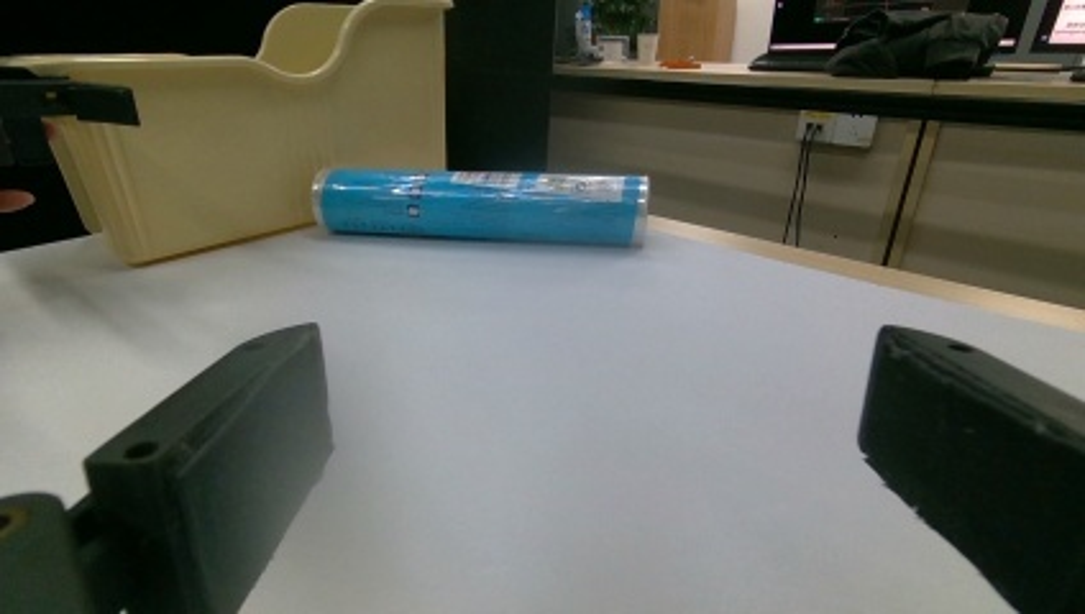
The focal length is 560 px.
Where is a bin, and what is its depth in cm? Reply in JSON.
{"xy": [244, 126], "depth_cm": 46.3}
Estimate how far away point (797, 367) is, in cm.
31.2
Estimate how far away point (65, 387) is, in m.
0.30
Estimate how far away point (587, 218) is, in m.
0.47
